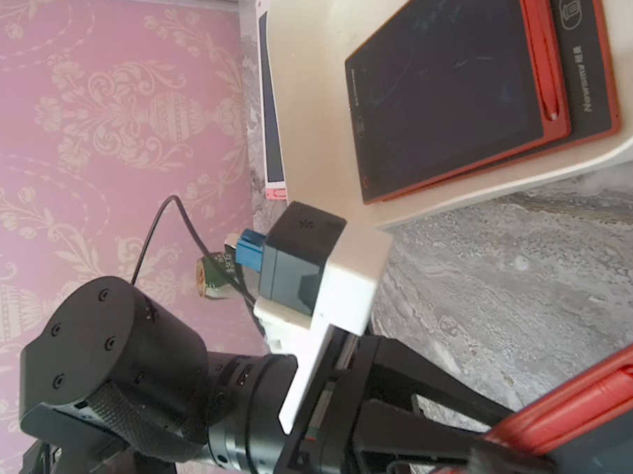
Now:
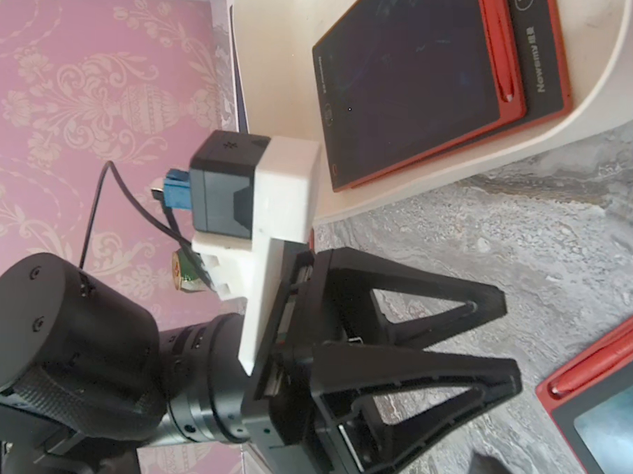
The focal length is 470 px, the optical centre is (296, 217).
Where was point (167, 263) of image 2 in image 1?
[190, 269]
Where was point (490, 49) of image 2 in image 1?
[534, 68]
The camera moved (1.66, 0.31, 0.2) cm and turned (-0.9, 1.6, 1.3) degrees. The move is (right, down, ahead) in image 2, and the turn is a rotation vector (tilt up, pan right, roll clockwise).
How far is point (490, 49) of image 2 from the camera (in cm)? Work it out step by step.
Match in image 1: (534, 68)
Lens distortion: small, but non-square pixels can throw off triangulation
Depth ≈ 29.2 cm
